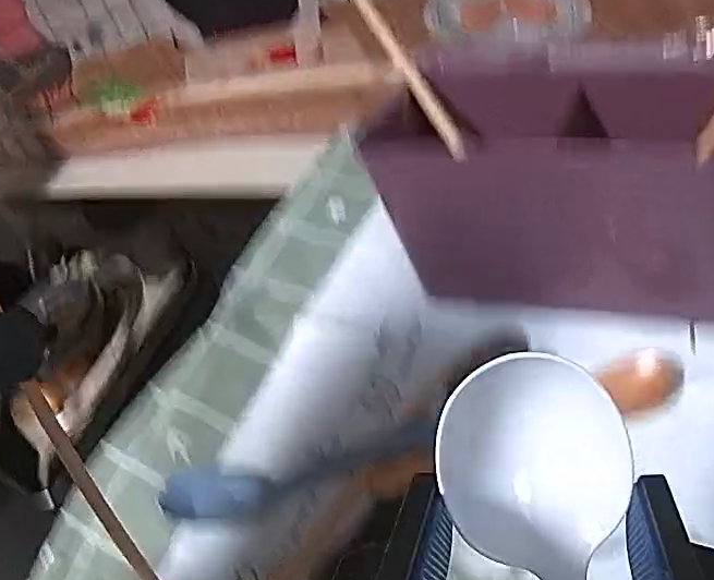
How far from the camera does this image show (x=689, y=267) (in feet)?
0.874

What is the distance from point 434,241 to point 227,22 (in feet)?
1.050

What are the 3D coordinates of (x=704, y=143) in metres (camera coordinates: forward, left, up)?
(0.271, -0.155, 0.070)

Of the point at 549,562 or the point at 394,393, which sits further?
the point at 394,393

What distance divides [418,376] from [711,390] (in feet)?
0.476

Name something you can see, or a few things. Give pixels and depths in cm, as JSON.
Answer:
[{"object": "blue spoon", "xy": [258, 491], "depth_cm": 33.0}, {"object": "orange spoon", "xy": [640, 382], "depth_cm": 27.2}, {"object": "white plastic spoon", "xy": [536, 452], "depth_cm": 11.1}, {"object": "holder", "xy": [585, 224], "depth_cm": 27.6}]

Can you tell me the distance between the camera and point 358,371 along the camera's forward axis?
359 mm

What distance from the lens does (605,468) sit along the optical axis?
10.9 centimetres

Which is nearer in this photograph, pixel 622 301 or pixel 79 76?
pixel 622 301

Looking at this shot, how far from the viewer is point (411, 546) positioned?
95mm

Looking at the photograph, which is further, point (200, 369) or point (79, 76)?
point (79, 76)

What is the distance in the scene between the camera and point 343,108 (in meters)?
0.521

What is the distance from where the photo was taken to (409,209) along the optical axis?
32.2 centimetres

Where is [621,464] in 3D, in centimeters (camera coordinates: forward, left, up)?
(10.9, -4.6, -3.1)

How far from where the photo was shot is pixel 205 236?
515mm

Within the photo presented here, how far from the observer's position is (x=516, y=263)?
316 mm

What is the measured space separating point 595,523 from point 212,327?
1.062 ft

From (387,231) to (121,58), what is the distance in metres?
0.390
